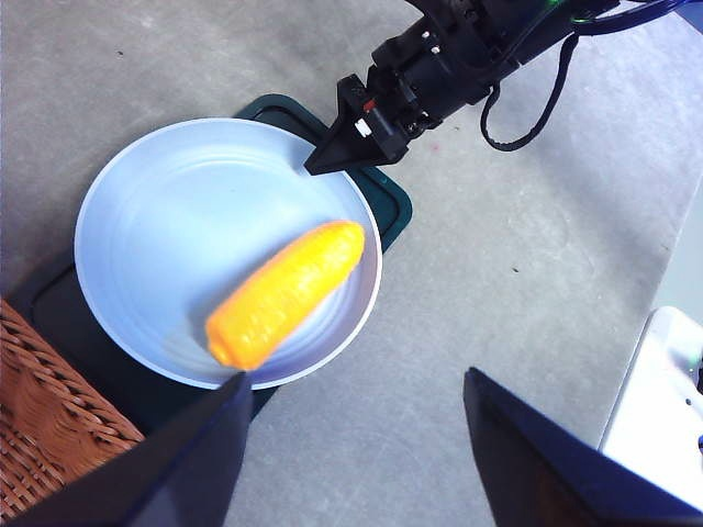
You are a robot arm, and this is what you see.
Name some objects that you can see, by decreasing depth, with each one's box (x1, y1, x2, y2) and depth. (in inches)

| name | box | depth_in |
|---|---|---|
| light blue plate | [75, 119, 381, 389] | 14.4 |
| dark green tray | [10, 94, 412, 434] | 12.7 |
| brown wicker basket | [0, 300, 144, 523] | 10.3 |

